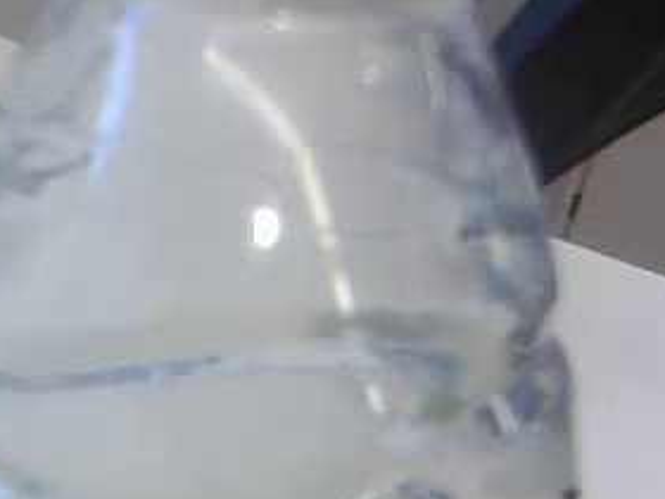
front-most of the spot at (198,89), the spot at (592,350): the spot at (198,89)
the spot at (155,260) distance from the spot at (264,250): 0.8cm
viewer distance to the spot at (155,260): 8.7cm
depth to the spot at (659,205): 206.4cm
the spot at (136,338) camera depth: 8.5cm
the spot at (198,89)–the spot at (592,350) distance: 68.0cm
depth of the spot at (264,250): 8.8cm
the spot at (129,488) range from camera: 8.2cm
